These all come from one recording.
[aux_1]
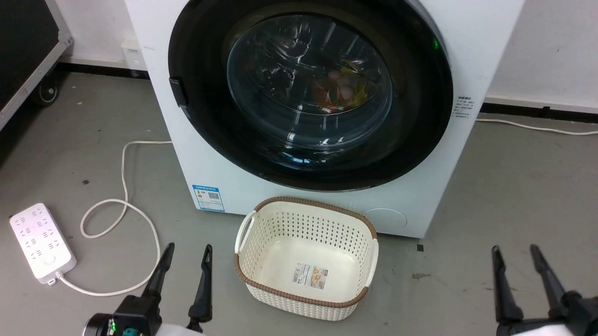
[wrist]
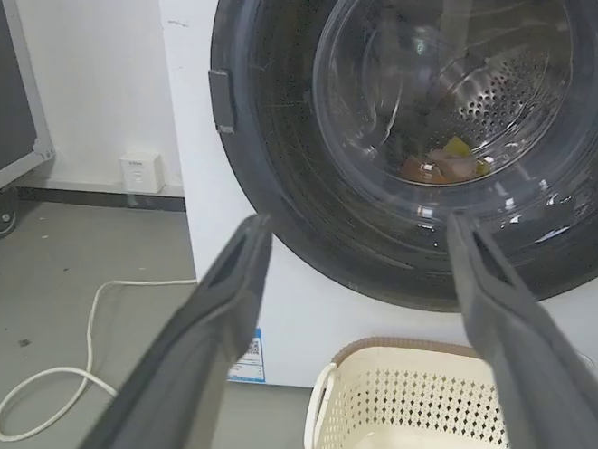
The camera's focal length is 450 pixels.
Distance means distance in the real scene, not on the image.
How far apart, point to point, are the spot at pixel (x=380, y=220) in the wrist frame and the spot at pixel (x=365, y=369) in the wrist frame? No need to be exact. 0.22 m
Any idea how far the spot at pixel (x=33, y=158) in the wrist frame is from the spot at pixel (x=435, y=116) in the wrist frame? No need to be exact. 1.08 m
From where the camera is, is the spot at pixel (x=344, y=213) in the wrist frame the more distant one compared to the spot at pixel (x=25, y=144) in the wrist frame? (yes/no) No
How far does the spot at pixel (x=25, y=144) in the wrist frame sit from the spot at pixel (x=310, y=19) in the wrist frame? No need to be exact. 0.99 m
